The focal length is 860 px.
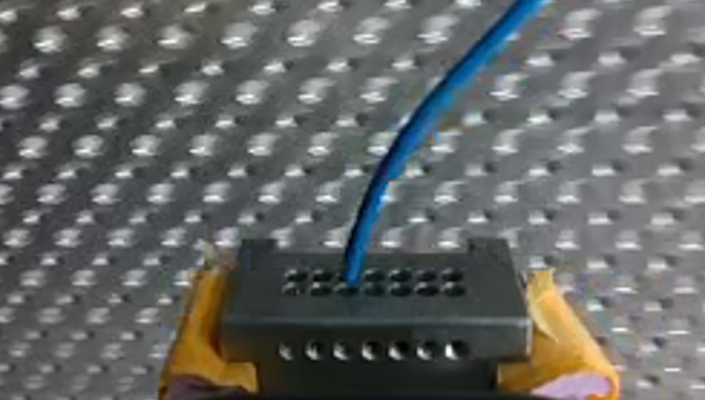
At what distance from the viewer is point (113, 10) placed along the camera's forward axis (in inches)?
10.26

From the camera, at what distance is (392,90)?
0.874ft

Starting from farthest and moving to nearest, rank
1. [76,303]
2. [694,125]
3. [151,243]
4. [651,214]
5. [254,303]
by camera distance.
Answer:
1. [76,303]
2. [151,243]
3. [651,214]
4. [694,125]
5. [254,303]

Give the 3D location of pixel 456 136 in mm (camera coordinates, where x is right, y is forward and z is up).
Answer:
(33, 274, 20)

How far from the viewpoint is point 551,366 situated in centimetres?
11.5

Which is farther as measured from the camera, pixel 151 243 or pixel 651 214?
pixel 151 243

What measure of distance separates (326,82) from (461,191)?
59 millimetres

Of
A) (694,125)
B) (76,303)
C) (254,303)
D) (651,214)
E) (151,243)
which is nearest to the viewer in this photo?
(254,303)

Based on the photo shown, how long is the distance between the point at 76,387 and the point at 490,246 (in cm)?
28.9

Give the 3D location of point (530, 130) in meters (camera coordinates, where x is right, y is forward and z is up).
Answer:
(0.056, 0.269, 0.022)

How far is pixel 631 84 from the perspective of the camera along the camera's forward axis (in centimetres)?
25.5

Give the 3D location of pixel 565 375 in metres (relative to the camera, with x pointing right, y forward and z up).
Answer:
(0.028, 0.114, -0.023)

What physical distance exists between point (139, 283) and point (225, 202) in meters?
0.057

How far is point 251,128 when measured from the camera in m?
0.281

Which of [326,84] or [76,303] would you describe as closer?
[326,84]

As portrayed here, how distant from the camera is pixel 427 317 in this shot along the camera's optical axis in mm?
115

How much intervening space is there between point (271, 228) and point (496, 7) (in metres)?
0.113

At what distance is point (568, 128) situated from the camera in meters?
0.267

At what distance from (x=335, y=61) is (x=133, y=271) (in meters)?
0.123

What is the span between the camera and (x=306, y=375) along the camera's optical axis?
0.391 ft

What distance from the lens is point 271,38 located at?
260 millimetres

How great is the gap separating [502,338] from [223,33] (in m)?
0.172

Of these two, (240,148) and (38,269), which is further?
(38,269)
